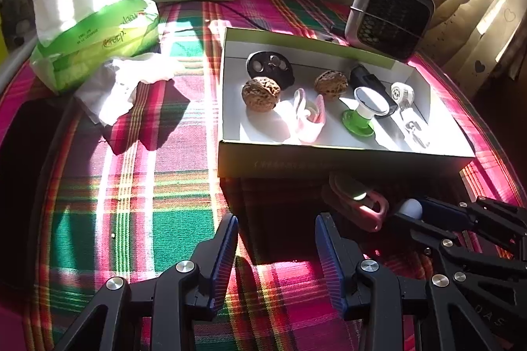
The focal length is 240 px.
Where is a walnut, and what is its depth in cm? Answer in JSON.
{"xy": [261, 93], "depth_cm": 17.6}
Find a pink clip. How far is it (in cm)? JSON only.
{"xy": [309, 115], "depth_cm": 18.1}
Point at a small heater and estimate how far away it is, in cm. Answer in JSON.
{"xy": [390, 13], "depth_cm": 26.4}
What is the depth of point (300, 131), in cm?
17.9
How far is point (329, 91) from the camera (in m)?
0.21
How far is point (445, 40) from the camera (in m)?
0.59
